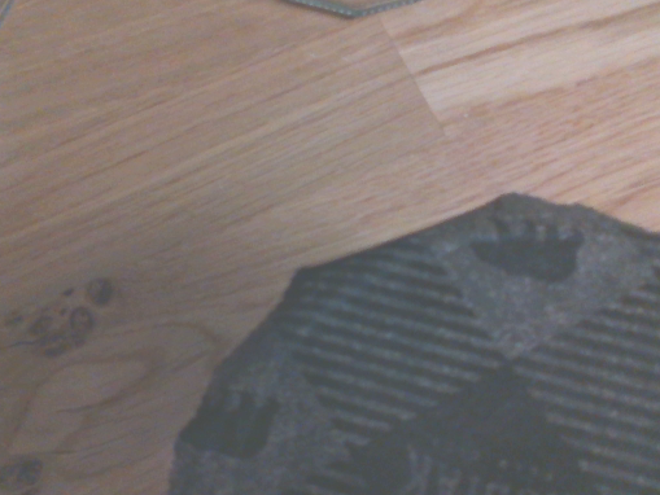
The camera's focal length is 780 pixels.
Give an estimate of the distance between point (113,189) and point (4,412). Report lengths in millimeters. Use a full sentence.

The distance from point (113,189) to point (4,412) is 67 mm.

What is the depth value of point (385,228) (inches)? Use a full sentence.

The distance between the lens and point (385,228) is 8.5 in.

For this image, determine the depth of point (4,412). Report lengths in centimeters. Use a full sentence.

The z-distance from the camera to point (4,412) is 20.0 cm.

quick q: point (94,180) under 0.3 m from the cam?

yes

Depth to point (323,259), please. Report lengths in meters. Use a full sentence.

The z-distance from the camera to point (323,259) is 0.214 m.

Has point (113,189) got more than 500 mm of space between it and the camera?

no

